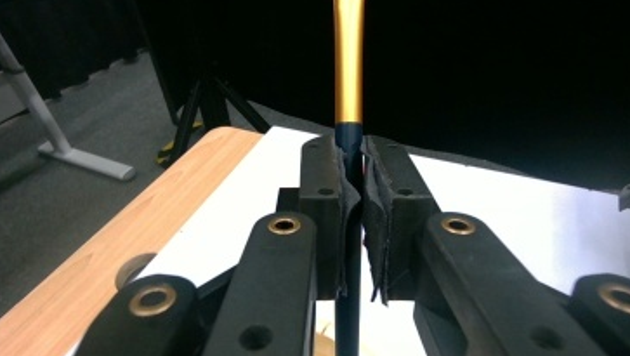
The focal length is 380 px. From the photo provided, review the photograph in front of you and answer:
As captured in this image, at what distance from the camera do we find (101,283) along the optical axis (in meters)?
0.360

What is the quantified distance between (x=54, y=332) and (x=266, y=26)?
975 mm

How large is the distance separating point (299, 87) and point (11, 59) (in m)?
0.997

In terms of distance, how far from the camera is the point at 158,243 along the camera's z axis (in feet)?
1.292

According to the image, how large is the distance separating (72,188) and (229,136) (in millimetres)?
1209

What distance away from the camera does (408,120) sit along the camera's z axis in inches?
33.75

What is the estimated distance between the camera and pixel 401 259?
86 mm

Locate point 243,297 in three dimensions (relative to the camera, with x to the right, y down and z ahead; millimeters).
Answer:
(-11, 19, 59)

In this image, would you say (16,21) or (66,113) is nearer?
(16,21)

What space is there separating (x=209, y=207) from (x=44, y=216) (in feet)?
4.090

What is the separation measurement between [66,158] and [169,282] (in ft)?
5.726

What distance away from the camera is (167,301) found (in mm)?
62

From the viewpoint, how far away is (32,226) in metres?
1.293

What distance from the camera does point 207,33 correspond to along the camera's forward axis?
1287 millimetres

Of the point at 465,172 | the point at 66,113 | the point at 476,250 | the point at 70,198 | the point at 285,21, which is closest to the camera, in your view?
the point at 476,250

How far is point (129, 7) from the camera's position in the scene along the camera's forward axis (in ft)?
6.987

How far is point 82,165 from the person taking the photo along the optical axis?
1.491 metres

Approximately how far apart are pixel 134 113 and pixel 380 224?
1976 millimetres

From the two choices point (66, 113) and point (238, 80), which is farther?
point (66, 113)

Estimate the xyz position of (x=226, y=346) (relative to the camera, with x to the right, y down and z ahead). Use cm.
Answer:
(-1.2, 2.3, 5.1)

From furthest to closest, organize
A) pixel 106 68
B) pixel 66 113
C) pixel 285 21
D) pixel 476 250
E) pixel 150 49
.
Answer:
pixel 106 68 > pixel 66 113 > pixel 150 49 > pixel 285 21 > pixel 476 250

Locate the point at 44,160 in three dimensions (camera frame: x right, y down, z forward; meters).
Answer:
(-1.120, -0.071, 1.578)

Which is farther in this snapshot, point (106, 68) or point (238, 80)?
point (106, 68)
